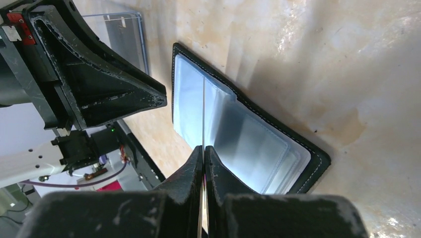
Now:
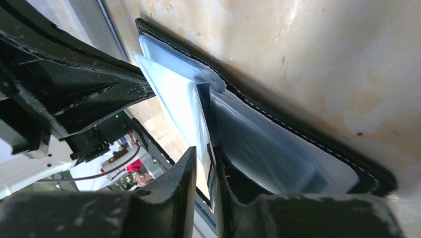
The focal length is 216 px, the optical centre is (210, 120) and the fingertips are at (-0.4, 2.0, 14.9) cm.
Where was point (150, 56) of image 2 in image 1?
[178, 74]
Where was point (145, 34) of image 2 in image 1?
[180, 54]
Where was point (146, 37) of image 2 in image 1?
[181, 57]
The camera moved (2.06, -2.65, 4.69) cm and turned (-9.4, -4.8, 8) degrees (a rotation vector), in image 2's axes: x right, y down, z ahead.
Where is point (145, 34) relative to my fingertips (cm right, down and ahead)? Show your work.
Match in image 1: (180, 54)
Lens distortion: small
Corrected for the turn = (180, 54) rotated by (9.4, 4.8, -8) degrees = (185, 18)
Shift in x = 185 - 145 = 40 px
Pixels from centre = 185 - 210 = -25 px
Depth = (focal length × move right - pixels from centre × move ahead) / shift = (216 × 2.06 - (-25) × 4.69) / 40 = (444.96 - (-117.25)) / 40 = 562.21 / 40 = 14.1 cm
Right of the camera = (x - centre x) × depth / focal length = (145 - 210) × 14.1 / 216 = -4.2 cm
Down from the camera = (y - centre y) × depth / focal length = (34 - 120) × 14.1 / 216 = -5.6 cm
Offset = (right, down, depth) - fingertips = (-4.2, -5.6, 14.1) - (-0.4, 2.0, 14.9) = (-3.8, -7.6, -0.8) cm
Would the fingertips close on that exact spot? no
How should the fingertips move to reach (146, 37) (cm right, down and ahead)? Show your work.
Match in image 1: (181, 57)
Lens distortion: small
Corrected for the turn = (181, 57) rotated by (9.4, 4.8, -8) degrees = (187, 21)
Shift in x = 187 - 146 = 41 px
Pixels from centre = 187 - 210 = -23 px
Depth = (focal length × move right - pixels from centre × move ahead) / shift = (216 × 2.06 - (-23) × 4.69) / 41 = (444.96 - (-107.87)) / 41 = 552.83 / 41 = 13.5 cm
Right of the camera = (x - centre x) × depth / focal length = (146 - 210) × 13.5 / 216 = -4.0 cm
Down from the camera = (y - centre y) × depth / focal length = (37 - 120) × 13.5 / 216 = -5.2 cm
Offset = (right, down, depth) - fingertips = (-4.0, -5.2, 13.5) - (-0.4, 2.0, 14.9) = (-3.6, -7.2, -1.4) cm
Would the fingertips close on that exact spot? no
